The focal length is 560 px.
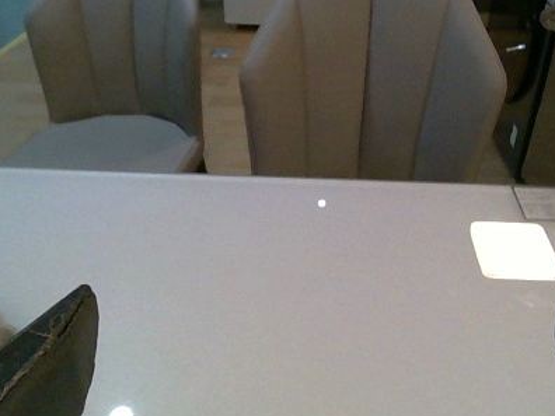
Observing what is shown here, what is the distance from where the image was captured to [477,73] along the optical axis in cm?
99.9

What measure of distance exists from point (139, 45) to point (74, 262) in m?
0.92

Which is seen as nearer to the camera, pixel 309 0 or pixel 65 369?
pixel 65 369

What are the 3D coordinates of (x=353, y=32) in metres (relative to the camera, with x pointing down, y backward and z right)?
(-0.337, -1.056, 0.147)

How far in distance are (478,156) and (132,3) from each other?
0.90m

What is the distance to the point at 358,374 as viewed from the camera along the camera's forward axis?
520 mm

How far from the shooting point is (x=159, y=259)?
0.66 meters

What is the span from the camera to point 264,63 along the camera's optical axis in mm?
1030

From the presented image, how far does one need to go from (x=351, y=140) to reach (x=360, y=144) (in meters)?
0.03

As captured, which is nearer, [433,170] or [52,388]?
[52,388]

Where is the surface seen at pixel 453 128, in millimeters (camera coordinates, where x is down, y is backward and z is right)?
(-155, -1070, 340)

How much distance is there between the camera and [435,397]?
49.8 centimetres

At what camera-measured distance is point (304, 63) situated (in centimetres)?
107.9

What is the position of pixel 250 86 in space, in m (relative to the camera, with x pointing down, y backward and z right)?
(-0.230, -1.041, -0.051)

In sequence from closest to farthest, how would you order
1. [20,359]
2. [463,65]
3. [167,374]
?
[20,359]
[167,374]
[463,65]

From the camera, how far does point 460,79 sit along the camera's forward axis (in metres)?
1.02

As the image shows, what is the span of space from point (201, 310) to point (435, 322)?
0.793 ft

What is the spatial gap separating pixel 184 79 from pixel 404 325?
3.266 feet

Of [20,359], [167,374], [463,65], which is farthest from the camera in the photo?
[463,65]

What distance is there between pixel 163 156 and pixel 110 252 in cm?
77.1

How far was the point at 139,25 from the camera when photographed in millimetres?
1390

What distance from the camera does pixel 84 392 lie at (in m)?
0.10

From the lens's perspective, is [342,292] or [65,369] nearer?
[65,369]
